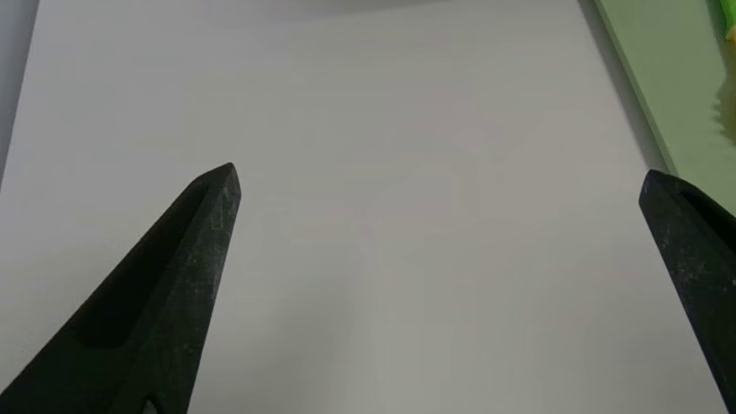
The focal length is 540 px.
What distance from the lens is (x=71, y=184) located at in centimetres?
36.7

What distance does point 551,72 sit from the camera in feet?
1.216

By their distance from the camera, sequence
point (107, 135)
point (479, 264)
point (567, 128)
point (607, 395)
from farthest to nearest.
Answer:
point (107, 135) > point (567, 128) > point (479, 264) > point (607, 395)

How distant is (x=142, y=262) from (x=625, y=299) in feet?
0.910

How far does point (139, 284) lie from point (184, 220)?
0.018m

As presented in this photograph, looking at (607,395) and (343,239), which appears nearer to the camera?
(607,395)

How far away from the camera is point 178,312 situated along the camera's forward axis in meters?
0.090

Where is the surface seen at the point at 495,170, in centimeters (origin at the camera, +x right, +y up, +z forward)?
(8.1, 2.4, 34.1)

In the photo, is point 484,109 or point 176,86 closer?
point 484,109

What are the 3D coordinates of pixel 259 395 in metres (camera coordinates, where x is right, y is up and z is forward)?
(-0.058, -0.101, 0.294)

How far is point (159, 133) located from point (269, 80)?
0.084 meters

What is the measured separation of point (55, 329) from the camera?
0.323m

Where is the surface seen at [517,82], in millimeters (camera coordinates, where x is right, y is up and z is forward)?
(104, 86, 369)

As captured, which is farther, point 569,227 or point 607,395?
point 569,227

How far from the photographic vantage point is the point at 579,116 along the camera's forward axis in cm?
35.2

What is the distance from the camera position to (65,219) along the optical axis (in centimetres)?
35.5

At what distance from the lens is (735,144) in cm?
33.0

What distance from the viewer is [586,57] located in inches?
14.71

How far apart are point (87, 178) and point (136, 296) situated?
12.64 inches

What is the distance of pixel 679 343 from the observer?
11.13 inches

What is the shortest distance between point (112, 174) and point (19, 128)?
0.285 ft

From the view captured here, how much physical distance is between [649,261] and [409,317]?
0.142 m

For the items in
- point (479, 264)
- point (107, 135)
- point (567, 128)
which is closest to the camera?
point (479, 264)
